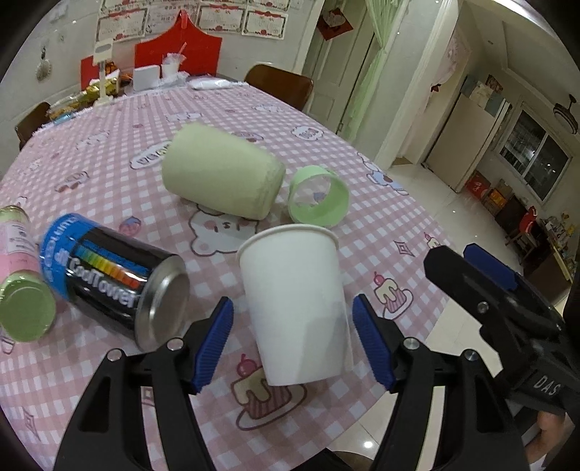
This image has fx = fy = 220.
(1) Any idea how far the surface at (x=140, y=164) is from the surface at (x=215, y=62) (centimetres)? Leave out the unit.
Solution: 91.6
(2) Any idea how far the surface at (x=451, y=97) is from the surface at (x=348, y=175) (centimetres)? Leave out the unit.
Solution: 300.6
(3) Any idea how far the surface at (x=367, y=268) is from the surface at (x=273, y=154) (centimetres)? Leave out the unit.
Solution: 22.5
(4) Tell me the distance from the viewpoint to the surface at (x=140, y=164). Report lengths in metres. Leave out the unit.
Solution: 0.247
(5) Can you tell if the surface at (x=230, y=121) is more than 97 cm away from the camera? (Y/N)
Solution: N
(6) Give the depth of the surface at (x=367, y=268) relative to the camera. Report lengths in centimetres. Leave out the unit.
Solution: 22.2
